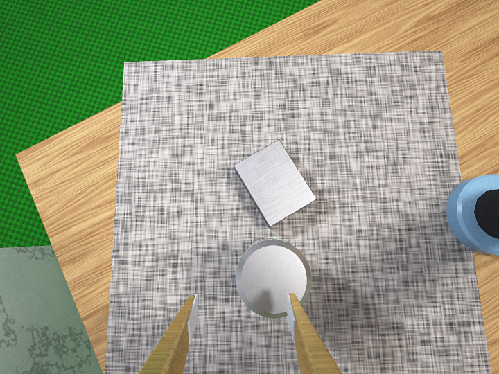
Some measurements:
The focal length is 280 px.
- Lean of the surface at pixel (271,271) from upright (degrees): 90
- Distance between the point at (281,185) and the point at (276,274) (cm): 12.9
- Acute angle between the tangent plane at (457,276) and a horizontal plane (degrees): 0
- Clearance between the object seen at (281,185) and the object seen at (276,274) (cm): 1.1
